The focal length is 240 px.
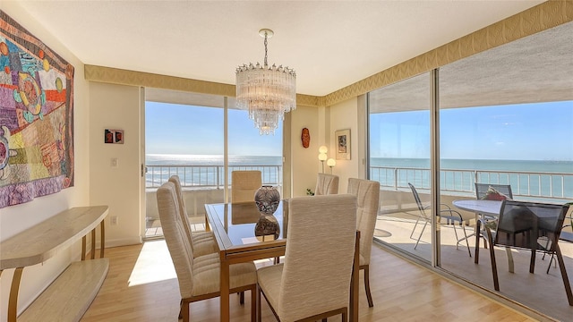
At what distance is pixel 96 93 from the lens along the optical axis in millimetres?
3219

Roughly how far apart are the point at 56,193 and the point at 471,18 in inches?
162

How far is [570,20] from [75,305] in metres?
4.21

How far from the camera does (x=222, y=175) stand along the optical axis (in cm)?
411

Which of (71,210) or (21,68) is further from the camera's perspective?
(71,210)

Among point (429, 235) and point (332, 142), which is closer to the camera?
point (429, 235)

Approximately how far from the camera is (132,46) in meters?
2.56

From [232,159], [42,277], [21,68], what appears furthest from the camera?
[232,159]

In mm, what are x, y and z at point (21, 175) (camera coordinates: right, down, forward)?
(-1977, 110, 1775)

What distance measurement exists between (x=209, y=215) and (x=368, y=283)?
5.03 ft

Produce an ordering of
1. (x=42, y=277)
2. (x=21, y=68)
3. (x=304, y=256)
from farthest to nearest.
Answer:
(x=42, y=277)
(x=21, y=68)
(x=304, y=256)

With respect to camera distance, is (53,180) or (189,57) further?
(189,57)

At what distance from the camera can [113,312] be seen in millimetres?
1922

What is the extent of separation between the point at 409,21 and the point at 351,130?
2.15m

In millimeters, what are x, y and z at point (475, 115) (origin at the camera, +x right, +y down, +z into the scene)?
(1952, -466, 2449)

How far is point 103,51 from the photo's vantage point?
2.70m

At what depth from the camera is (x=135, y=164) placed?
11.2 ft

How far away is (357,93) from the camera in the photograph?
3721 mm

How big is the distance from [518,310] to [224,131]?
157 inches

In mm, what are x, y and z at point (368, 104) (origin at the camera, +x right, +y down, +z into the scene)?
(1340, -930, 3885)

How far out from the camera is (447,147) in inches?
104

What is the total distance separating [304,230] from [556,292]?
2.38 m

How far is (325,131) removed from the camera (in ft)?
15.4
